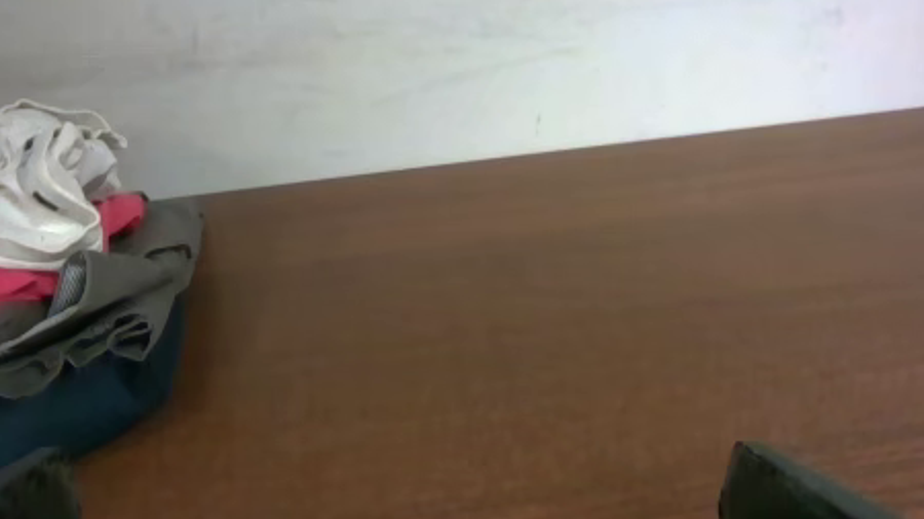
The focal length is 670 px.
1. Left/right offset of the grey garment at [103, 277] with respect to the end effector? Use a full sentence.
The lateral offset of the grey garment at [103, 277] from the gripper fingertips is 14.9 cm left.
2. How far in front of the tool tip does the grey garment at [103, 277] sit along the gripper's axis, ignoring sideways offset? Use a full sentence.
Only counting the approach direction, the grey garment at [103, 277] is forward of the fingertip plane by 21.7 cm.
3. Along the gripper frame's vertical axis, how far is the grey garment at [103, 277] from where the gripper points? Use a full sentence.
The up/down offset of the grey garment at [103, 277] from the tool axis, in the end effector's frame, is 8.7 cm down.
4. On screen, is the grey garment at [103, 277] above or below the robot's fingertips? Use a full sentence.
In the image, the grey garment at [103, 277] is above the robot's fingertips.
